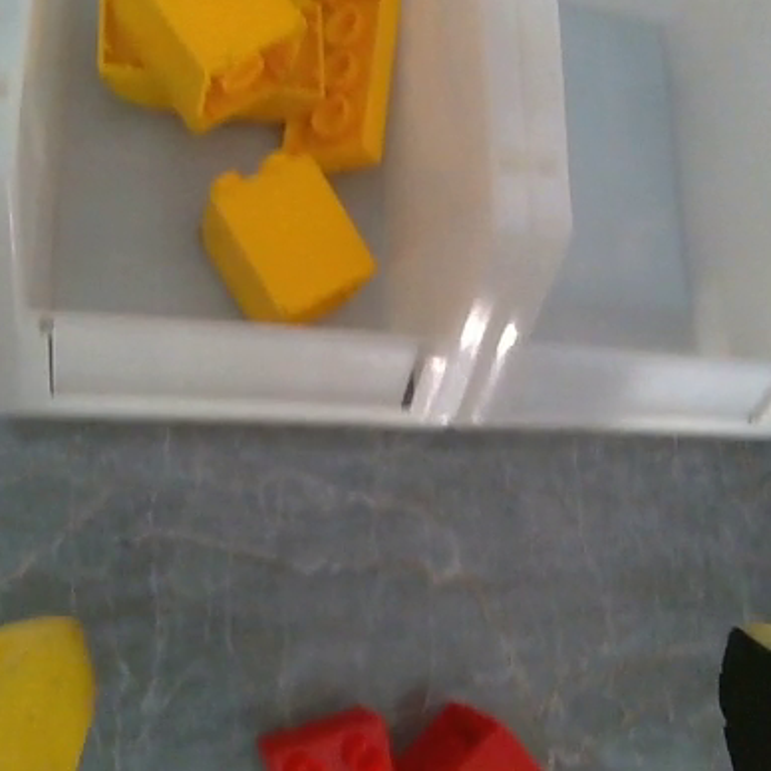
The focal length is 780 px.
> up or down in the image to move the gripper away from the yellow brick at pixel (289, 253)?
Down.
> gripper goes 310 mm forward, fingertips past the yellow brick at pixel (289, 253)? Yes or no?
Yes.
